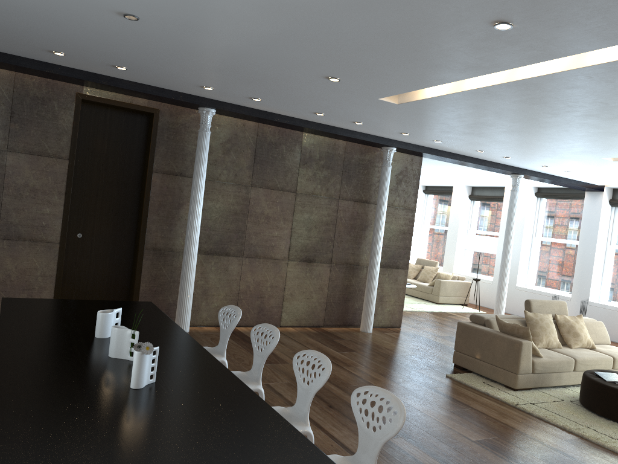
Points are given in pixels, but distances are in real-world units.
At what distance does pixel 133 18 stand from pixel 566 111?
13.2ft

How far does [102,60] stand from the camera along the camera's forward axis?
5.44 metres

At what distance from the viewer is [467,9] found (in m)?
3.14

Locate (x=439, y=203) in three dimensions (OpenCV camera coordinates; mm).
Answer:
(3738, -807, 15384)

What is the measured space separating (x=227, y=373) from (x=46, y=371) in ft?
3.08

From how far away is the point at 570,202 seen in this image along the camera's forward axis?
11.8 metres

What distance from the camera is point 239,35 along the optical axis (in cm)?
413

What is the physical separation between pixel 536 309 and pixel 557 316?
0.36 meters

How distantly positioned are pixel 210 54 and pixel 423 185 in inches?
458

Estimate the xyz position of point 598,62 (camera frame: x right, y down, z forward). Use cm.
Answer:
(205, -120, 379)

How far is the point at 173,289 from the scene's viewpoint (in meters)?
7.12

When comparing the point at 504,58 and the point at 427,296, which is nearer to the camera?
the point at 504,58

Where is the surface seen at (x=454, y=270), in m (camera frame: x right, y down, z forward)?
(3.86, 1.03, 14.17)

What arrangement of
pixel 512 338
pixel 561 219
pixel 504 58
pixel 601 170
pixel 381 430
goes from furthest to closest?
pixel 561 219 → pixel 601 170 → pixel 512 338 → pixel 504 58 → pixel 381 430

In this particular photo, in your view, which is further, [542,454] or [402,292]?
[402,292]

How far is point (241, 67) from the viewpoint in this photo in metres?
5.06

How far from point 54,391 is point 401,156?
7.12 m

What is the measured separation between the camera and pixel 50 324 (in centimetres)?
367

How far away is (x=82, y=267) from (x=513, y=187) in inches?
290

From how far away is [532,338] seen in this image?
265 inches

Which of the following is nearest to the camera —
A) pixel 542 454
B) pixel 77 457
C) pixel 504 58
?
pixel 77 457

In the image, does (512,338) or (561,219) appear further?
(561,219)

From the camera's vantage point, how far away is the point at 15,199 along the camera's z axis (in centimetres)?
615
